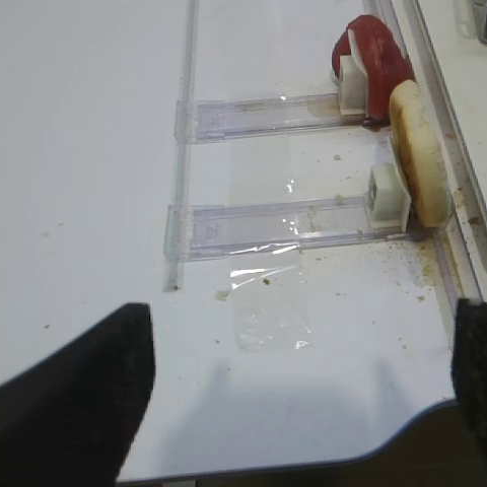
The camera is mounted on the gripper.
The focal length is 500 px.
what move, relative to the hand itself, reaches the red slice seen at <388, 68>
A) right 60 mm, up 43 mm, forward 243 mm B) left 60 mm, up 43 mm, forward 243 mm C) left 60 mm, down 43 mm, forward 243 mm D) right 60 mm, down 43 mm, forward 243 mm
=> A
